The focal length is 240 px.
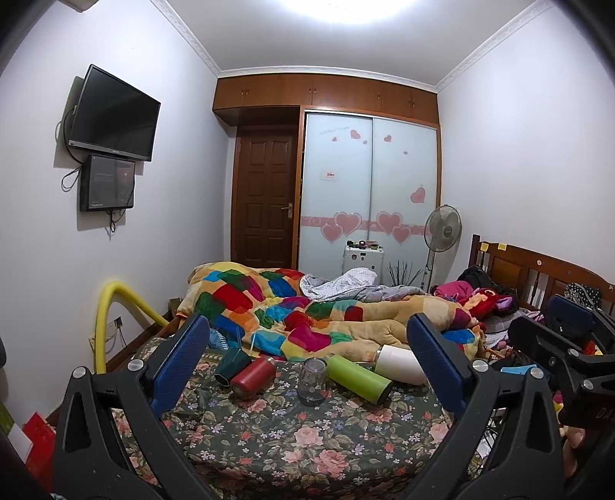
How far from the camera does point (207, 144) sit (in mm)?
2284

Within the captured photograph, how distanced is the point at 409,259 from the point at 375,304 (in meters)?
1.62

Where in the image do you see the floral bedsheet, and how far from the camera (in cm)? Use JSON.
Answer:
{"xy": [293, 442], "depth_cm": 33.5}

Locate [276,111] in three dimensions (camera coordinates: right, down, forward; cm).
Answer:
(-36.6, -154.0, 234.9)

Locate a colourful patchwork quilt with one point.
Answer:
(307,315)

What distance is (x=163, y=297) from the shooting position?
1.65 m

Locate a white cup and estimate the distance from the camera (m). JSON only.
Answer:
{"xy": [399, 364], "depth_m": 0.480}

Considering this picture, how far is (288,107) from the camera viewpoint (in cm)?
223.1

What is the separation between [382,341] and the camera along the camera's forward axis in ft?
2.73

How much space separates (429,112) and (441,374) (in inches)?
115.99

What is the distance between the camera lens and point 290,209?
9.917ft

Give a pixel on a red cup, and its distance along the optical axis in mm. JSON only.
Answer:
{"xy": [253, 377], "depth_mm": 460}

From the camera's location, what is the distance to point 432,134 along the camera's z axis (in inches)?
86.47

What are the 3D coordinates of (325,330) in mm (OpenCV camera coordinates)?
(70, 335, 922)

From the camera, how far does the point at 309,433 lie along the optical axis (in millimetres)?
359

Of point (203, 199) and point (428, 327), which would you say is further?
point (203, 199)

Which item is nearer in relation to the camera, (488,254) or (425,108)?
(488,254)

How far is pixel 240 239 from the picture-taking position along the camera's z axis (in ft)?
10.28

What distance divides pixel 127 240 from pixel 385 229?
7.611 feet

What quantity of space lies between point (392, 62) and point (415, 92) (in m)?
0.52

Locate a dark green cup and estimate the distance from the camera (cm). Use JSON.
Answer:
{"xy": [231, 364], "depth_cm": 48.3}

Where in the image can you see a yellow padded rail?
(102, 320)

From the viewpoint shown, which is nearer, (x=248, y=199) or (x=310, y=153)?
(x=310, y=153)
